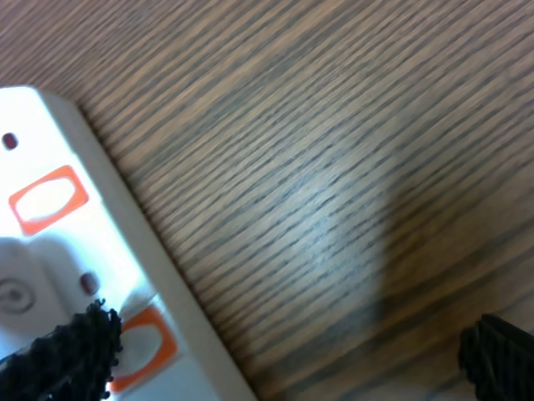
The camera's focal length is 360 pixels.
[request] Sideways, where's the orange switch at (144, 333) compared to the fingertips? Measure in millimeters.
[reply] 46 left
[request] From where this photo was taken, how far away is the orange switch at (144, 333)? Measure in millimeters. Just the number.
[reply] 106
